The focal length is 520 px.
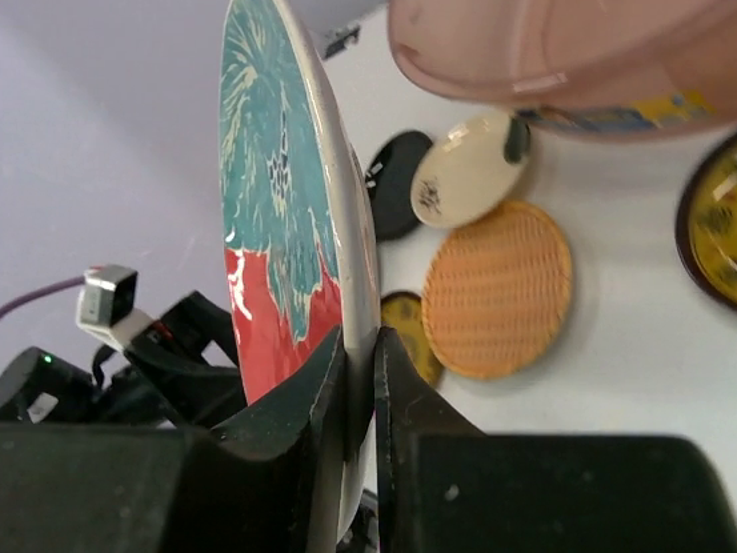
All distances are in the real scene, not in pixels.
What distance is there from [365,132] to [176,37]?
36.4 centimetres

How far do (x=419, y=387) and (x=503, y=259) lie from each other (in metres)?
0.43

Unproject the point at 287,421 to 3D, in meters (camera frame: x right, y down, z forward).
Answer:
(-0.012, 0.022, 0.080)

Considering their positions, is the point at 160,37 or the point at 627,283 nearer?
the point at 627,283

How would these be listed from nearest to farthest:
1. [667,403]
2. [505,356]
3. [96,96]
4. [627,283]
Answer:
1. [667,403]
2. [627,283]
3. [505,356]
4. [96,96]

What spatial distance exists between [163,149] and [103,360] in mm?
504

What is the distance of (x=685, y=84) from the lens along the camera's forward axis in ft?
1.04

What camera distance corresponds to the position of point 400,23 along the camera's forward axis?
49.5cm

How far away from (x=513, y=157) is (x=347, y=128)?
0.38 m

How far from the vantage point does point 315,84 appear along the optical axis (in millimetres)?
134

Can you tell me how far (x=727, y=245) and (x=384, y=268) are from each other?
398 mm

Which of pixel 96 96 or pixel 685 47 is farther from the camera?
pixel 96 96

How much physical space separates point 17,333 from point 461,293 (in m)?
0.63

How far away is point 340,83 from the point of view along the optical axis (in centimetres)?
90.5

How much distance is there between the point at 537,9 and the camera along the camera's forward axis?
56.6cm

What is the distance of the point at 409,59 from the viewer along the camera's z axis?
465mm

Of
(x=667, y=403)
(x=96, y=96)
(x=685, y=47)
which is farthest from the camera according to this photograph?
(x=96, y=96)

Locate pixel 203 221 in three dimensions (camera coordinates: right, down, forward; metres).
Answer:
(-0.282, -0.093, 0.902)

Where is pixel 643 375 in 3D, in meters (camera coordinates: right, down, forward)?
(0.210, 0.075, 0.389)

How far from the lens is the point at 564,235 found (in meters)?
0.47

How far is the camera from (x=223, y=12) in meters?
0.91

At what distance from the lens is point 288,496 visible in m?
0.06

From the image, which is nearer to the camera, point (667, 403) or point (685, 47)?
point (685, 47)
